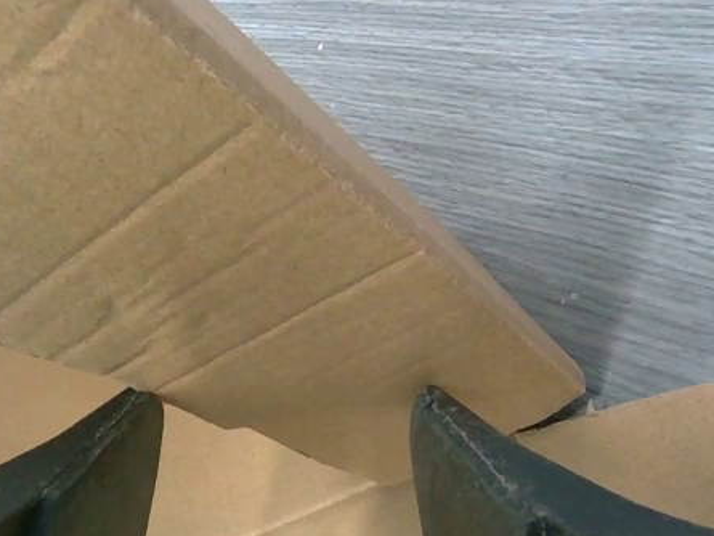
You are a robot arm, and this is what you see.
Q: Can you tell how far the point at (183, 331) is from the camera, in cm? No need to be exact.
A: That's 12 cm.
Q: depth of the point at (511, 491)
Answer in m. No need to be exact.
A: Estimated at 0.09 m.
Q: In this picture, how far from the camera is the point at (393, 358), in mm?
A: Its depth is about 137 mm.
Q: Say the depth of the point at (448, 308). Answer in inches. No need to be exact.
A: It's roughly 5 in from the lens.
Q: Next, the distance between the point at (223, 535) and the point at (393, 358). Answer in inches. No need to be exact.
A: About 5 in.
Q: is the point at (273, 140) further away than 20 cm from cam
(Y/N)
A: N
